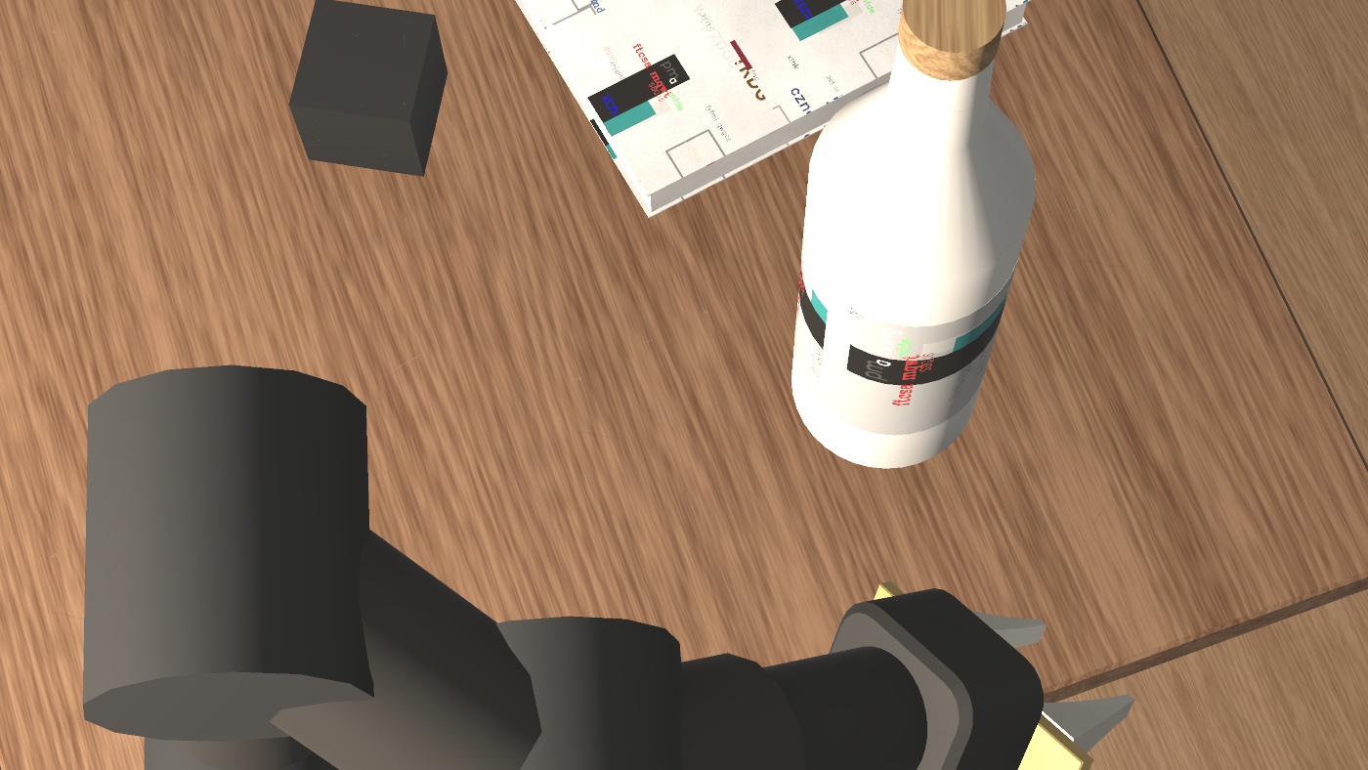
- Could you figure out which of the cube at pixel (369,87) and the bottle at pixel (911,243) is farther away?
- The cube
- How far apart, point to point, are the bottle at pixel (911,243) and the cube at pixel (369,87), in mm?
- ~289 mm
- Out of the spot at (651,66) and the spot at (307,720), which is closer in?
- The spot at (307,720)
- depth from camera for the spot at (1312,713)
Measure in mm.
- ~1826 mm
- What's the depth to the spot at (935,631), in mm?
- ~756 mm
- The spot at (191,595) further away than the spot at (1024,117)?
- No
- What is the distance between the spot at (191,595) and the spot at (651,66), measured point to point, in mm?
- ~454 mm
